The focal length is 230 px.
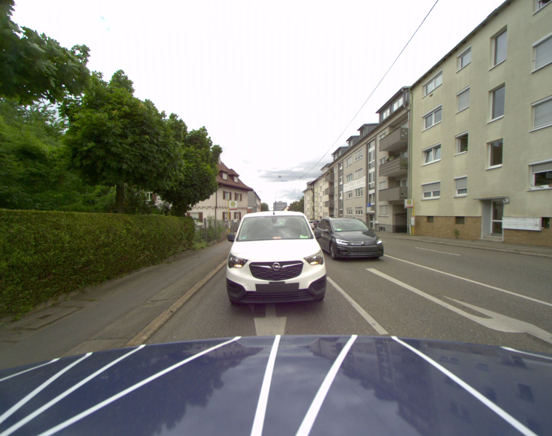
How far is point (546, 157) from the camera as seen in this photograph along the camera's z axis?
1055 centimetres

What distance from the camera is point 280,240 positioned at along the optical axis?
560 centimetres

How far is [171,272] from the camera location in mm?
6889

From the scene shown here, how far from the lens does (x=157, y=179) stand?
650 centimetres

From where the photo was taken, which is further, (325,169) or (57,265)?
(325,169)

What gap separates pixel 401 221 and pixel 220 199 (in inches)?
860

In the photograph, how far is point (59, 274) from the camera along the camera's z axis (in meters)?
3.94

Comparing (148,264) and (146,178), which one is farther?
(148,264)

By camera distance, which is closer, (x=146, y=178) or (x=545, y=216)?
(x=146, y=178)

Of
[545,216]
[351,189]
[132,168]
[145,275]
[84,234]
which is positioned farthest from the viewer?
[351,189]

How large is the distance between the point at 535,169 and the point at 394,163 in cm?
1143

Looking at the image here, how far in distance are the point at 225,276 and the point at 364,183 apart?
102 ft

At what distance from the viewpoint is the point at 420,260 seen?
886 cm

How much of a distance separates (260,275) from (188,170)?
7416 millimetres

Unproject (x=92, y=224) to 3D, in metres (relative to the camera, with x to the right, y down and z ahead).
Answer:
(-3.89, 0.15, 4.83)

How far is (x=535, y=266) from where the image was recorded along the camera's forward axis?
751cm

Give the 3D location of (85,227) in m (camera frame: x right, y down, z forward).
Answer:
(-3.86, 0.20, 4.62)

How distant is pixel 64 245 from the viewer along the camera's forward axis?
4.03 m

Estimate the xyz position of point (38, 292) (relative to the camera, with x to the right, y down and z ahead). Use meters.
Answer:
(-3.80, 1.19, 3.63)

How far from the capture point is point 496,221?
14.0 metres

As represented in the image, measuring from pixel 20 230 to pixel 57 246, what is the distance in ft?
1.84

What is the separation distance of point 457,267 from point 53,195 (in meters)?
14.7

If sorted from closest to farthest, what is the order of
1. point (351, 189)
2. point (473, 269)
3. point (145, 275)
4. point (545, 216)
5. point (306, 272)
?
point (306, 272), point (145, 275), point (473, 269), point (545, 216), point (351, 189)
